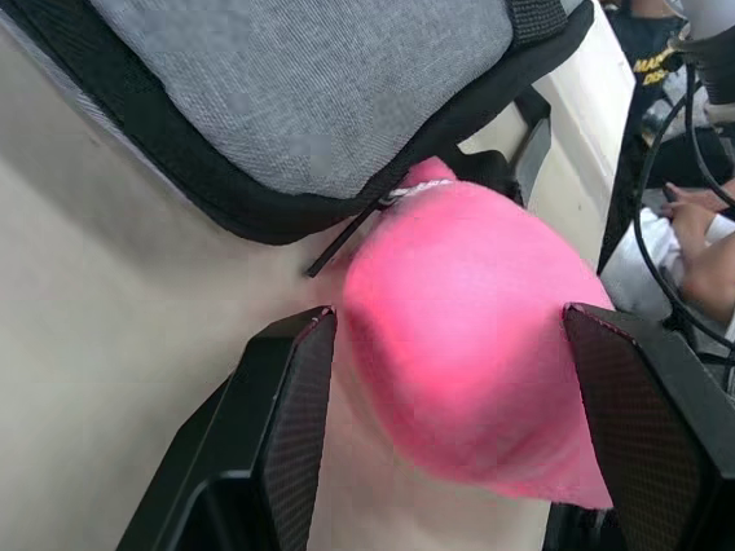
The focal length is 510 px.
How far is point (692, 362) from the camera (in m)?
0.07
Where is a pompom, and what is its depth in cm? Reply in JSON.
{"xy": [471, 318], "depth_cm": 9.6}
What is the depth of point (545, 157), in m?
0.26
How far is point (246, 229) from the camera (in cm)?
11.3
